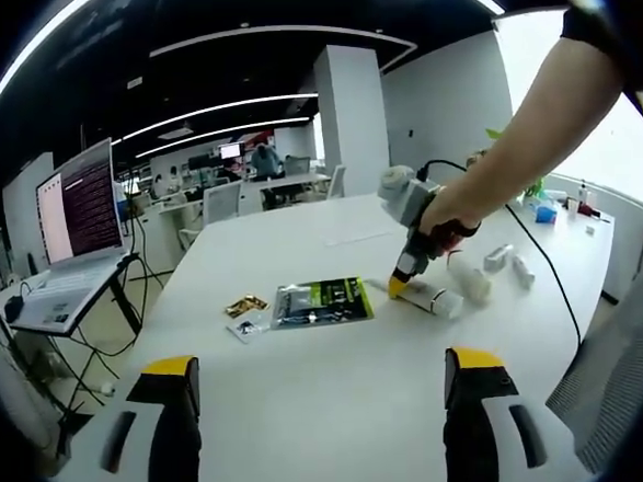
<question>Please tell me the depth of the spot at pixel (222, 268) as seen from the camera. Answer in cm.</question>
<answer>56.0</answer>
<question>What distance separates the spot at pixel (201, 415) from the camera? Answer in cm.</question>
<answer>18.5</answer>
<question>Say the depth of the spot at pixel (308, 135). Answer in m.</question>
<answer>5.516</answer>
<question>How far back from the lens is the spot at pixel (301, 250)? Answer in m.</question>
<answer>0.614</answer>
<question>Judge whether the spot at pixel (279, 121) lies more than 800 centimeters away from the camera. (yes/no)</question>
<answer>no</answer>
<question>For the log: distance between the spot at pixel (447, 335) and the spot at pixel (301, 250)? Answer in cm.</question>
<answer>42.6</answer>
